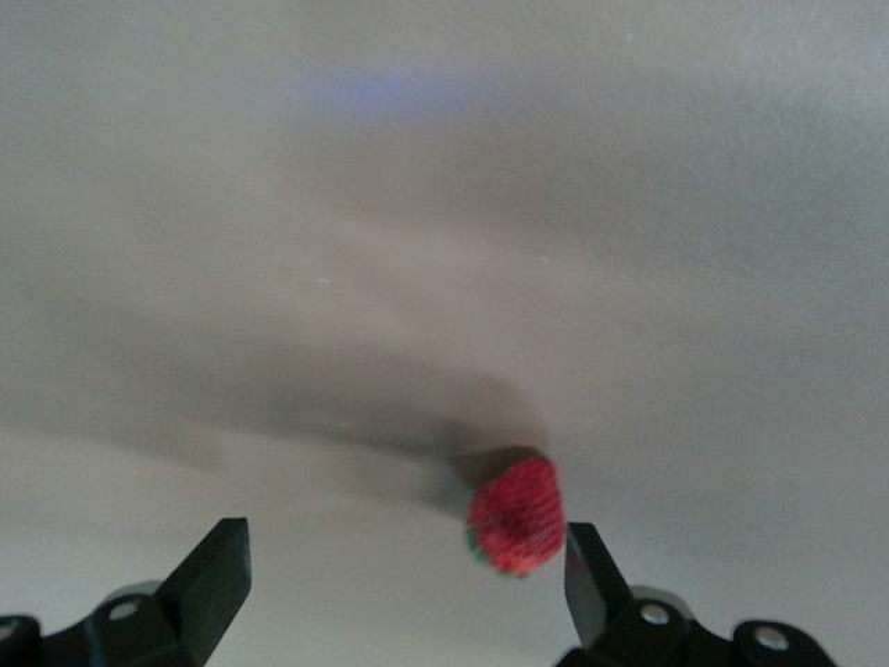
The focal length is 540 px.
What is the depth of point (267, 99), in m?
0.129
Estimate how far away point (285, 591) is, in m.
0.224
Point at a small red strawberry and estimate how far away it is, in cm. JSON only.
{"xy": [517, 514], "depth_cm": 17.0}
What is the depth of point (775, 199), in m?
0.139
